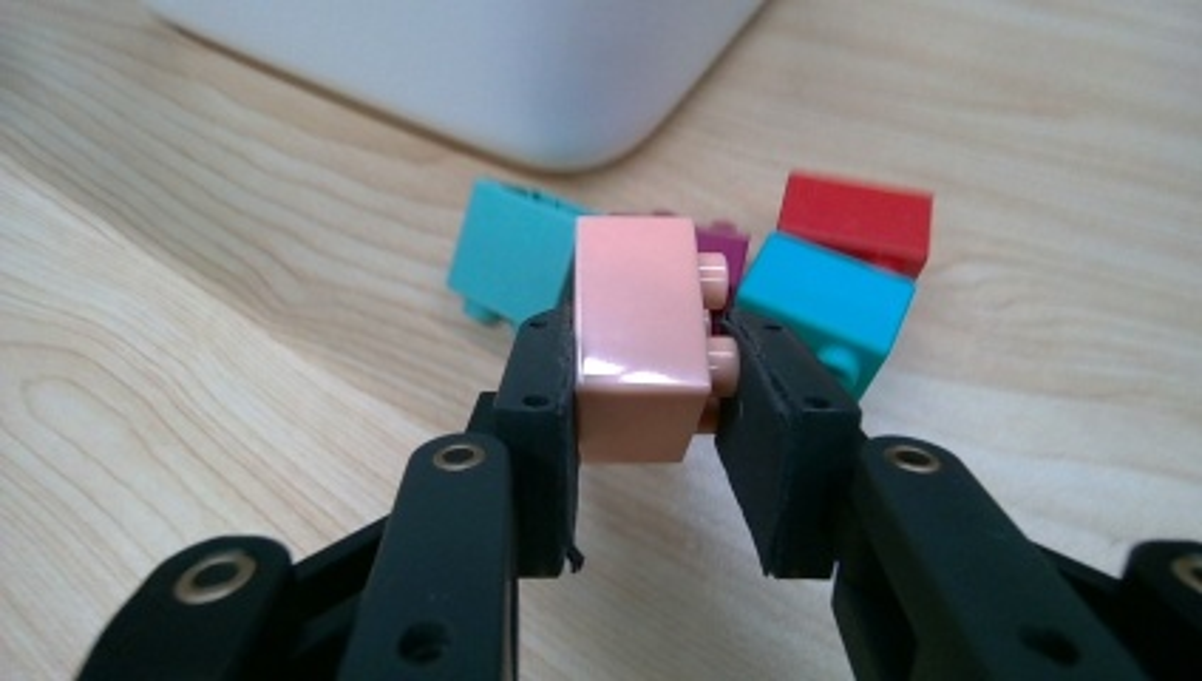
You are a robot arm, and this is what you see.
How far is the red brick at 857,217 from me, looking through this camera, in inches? approximately 5.3 inches
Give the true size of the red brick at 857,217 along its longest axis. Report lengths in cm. approximately 3.1 centimetres
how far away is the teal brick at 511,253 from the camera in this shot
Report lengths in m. approximately 0.147 metres
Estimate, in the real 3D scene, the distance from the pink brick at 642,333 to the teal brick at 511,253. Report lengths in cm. approximately 6.6 centimetres
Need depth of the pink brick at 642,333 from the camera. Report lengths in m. approximately 0.090 metres
